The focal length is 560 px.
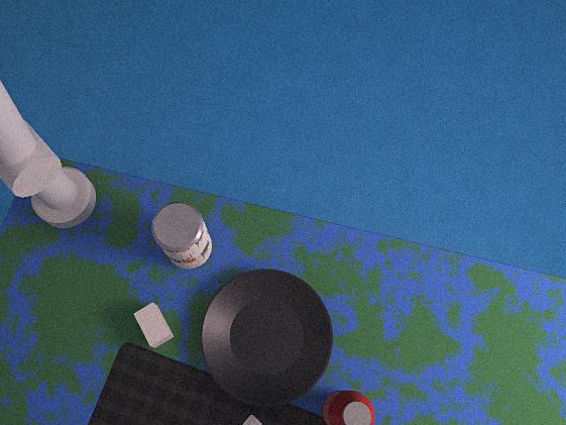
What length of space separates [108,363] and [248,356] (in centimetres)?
19.4

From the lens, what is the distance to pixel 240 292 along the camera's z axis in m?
0.797

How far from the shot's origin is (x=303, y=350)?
2.570ft

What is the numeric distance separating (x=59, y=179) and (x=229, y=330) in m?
0.311

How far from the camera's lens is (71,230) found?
2.723 ft

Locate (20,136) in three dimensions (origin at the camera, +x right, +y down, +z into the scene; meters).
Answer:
(-0.293, -0.084, 0.610)

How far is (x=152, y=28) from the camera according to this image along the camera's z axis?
6.349ft

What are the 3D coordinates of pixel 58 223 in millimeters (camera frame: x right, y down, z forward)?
(-327, 16, 803)

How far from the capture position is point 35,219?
834mm

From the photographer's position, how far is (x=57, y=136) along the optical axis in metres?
1.808

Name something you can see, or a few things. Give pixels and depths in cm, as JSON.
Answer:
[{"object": "plate", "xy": [266, 337], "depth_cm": 78.9}, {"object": "block", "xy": [153, 325], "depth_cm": 75.9}, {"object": "can", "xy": [182, 234], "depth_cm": 70.7}, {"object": "bottle", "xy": [348, 413], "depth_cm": 63.0}]

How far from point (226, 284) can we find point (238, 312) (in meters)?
0.045

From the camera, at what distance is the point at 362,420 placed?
0.629m

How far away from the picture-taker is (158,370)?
0.776 meters

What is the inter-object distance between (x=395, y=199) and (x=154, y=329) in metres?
1.156
